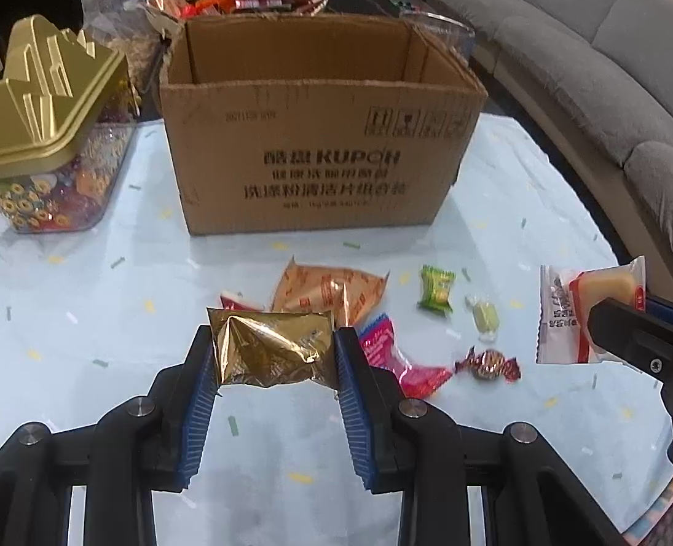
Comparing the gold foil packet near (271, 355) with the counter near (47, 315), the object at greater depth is the counter.
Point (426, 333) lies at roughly 29.5 cm from the camera.
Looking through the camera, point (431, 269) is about 31.9 cm away.
